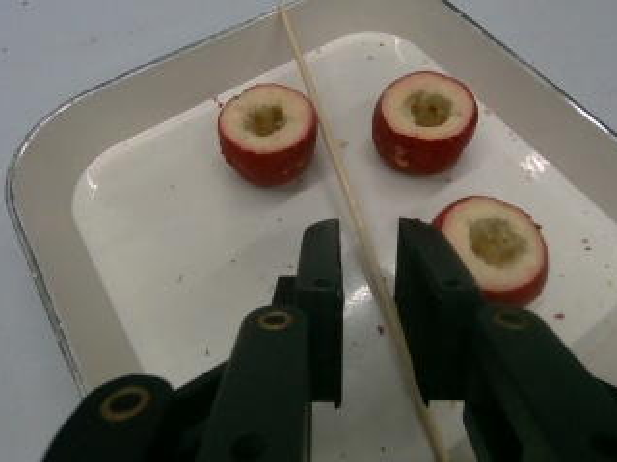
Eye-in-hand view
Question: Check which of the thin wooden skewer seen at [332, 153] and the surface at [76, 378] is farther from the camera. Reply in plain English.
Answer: I think the thin wooden skewer seen at [332, 153].

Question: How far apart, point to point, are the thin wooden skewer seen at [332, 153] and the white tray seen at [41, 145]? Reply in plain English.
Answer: Looks like 8.6 cm.

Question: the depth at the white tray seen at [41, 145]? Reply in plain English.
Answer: Roughly 12.5 cm.

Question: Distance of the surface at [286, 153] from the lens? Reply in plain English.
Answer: Its depth is about 11.5 cm.

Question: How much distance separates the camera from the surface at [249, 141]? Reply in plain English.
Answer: It's about 11.6 cm away.

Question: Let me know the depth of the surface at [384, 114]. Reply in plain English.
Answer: Roughly 11.8 cm from the viewpoint.

